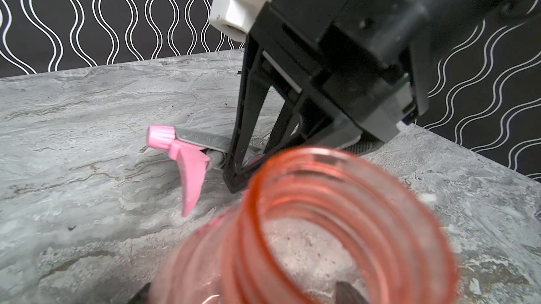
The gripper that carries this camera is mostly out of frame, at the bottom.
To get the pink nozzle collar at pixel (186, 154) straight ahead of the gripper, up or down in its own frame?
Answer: up
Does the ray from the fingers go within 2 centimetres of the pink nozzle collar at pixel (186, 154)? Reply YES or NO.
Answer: NO
